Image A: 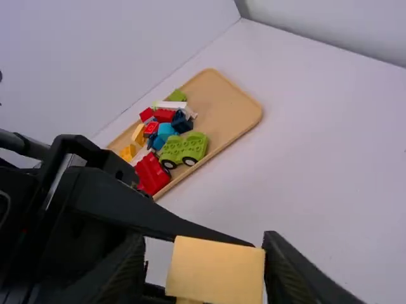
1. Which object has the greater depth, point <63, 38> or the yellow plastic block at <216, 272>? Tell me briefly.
Probably point <63, 38>.
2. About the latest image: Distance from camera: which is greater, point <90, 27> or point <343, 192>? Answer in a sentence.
It's point <90, 27>.
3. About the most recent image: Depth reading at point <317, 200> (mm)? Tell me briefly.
Looks like 306 millimetres.
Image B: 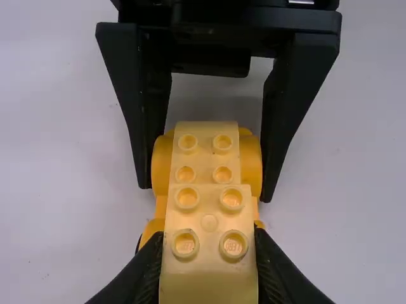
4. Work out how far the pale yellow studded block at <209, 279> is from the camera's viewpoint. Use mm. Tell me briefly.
Estimated at 81 millimetres.
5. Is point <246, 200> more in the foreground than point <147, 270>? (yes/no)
no
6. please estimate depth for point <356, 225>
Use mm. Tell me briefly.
Looks like 136 millimetres.
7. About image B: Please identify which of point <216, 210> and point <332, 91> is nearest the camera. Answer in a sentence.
The closer one is point <216, 210>.
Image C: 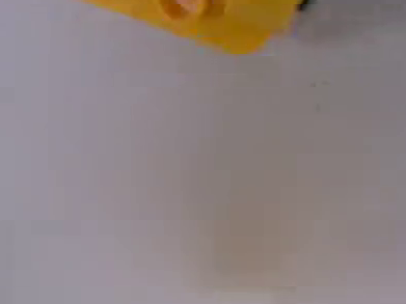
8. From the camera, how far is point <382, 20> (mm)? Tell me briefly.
About 89 millimetres.
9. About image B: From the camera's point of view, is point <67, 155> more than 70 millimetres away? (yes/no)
yes
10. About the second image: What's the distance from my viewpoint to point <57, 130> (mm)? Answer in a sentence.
It's 173 millimetres away.
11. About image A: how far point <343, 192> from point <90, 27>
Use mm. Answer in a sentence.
My estimate is 639 millimetres.
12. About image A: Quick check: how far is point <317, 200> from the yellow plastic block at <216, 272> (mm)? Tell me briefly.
Around 261 millimetres, point to point.
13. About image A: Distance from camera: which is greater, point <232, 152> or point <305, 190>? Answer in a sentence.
Point <232, 152> is more distant.
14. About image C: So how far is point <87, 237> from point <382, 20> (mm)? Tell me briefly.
Straight line: 113 millimetres.
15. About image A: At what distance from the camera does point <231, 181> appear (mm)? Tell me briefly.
Approximately 389 millimetres.
